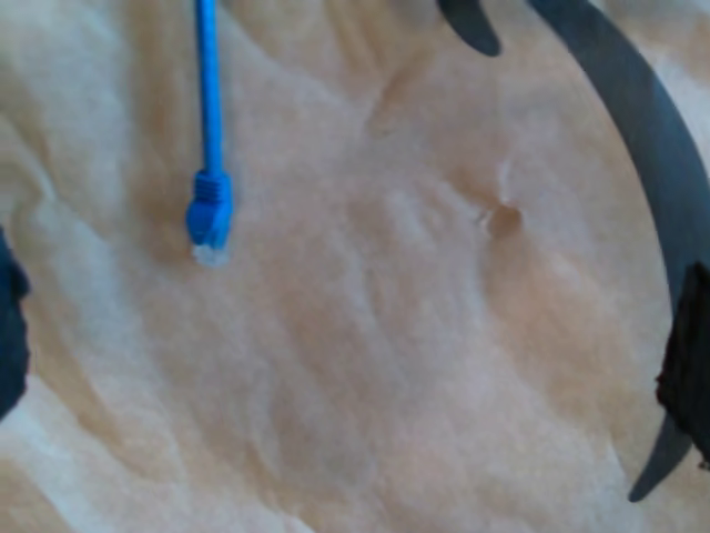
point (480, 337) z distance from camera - 0.294 metres
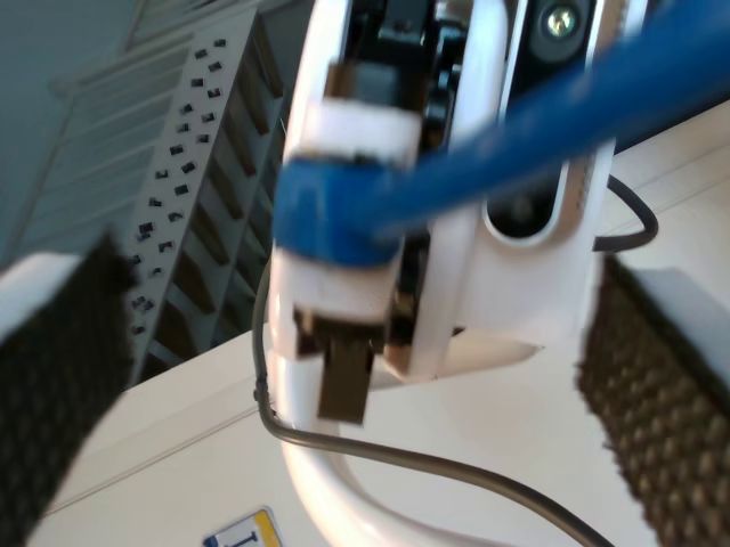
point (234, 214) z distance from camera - 3.826 metres
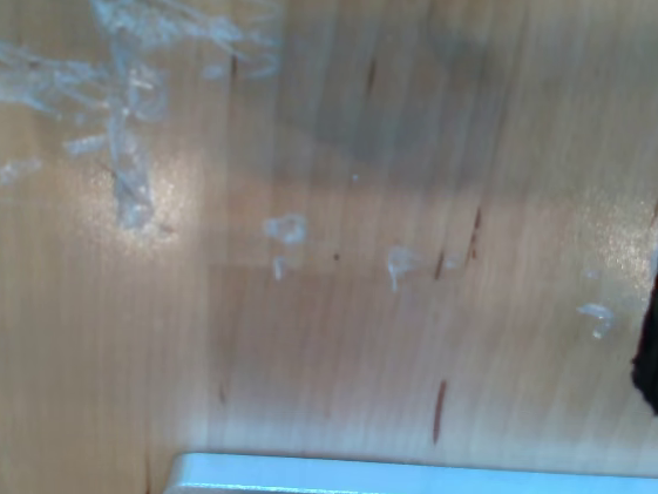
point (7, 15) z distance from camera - 0.098 metres
